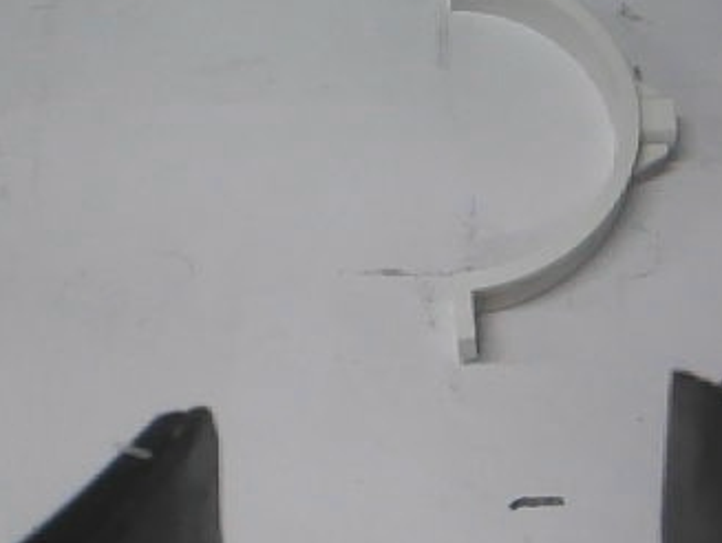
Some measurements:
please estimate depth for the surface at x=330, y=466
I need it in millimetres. 324 mm
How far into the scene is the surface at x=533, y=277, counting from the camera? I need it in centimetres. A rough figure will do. 32 cm
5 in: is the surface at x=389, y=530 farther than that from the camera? yes
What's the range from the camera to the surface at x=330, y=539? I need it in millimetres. 316 mm
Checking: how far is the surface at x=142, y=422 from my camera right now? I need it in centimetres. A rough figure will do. 33 cm
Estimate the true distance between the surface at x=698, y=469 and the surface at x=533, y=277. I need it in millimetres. 220 mm
